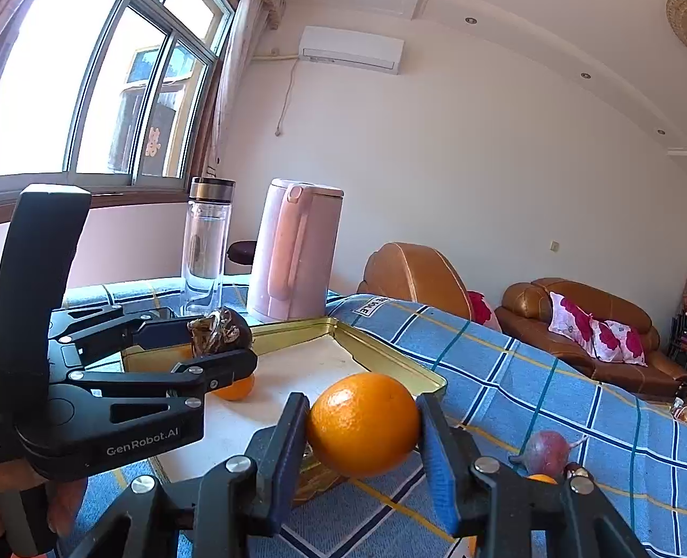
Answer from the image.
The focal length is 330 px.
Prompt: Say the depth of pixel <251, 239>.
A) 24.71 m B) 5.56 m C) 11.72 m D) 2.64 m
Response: D

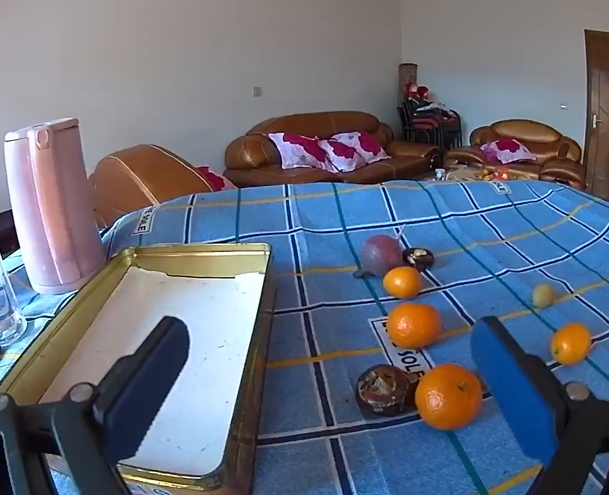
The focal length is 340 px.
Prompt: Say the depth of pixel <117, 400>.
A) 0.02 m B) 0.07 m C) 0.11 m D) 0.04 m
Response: B

